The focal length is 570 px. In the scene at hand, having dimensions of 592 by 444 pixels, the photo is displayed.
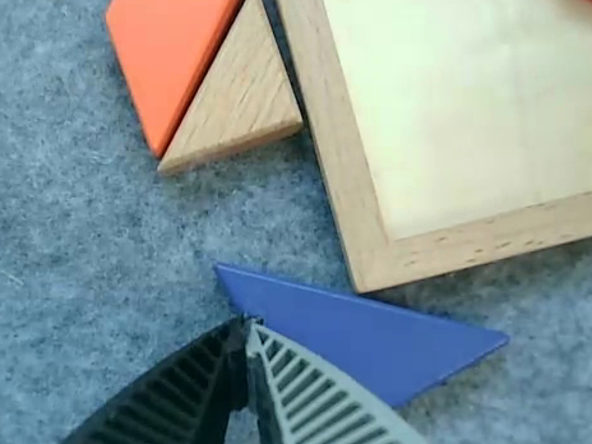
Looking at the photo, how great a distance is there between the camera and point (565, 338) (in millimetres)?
130

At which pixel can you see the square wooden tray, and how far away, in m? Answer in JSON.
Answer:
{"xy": [341, 134], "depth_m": 0.128}

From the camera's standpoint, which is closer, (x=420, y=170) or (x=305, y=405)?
(x=305, y=405)

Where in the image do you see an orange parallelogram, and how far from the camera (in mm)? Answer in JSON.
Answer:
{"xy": [179, 31], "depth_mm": 130}

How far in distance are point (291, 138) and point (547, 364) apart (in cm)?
7.7

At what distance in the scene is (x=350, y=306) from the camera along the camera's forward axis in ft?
0.400

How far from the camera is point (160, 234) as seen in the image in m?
0.133

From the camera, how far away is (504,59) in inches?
5.34

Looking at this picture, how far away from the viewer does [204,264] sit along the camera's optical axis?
0.132 meters

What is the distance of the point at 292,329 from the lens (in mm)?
121

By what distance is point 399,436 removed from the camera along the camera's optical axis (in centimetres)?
8.9

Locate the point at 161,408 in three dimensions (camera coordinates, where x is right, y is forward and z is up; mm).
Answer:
(-23, 95, -32)

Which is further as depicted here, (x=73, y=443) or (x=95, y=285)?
(x=95, y=285)

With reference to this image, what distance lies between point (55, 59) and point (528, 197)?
0.115m

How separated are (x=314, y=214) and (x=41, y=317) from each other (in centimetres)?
6.8

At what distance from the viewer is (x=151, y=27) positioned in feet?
0.428

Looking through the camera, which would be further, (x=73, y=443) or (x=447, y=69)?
(x=447, y=69)

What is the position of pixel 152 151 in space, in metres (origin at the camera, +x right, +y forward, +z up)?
(-0.032, 0.128, 0.016)

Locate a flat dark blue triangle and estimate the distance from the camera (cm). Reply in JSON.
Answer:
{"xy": [371, 338], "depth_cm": 12.1}

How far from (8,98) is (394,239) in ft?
0.320

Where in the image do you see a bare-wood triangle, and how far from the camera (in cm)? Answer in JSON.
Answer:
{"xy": [237, 95], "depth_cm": 12.9}
